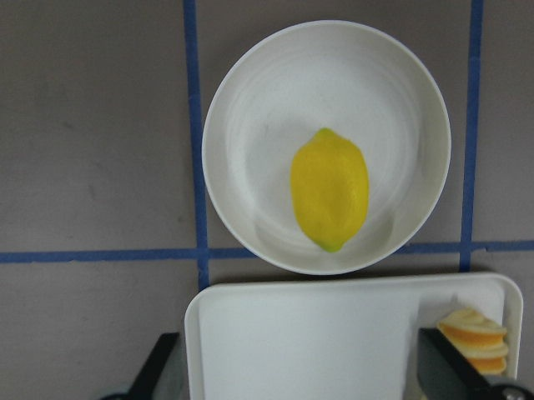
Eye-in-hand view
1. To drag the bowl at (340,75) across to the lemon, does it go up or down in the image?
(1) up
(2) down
(2)
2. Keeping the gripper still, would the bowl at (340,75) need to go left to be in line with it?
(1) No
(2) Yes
(2)
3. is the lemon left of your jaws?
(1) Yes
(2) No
(2)
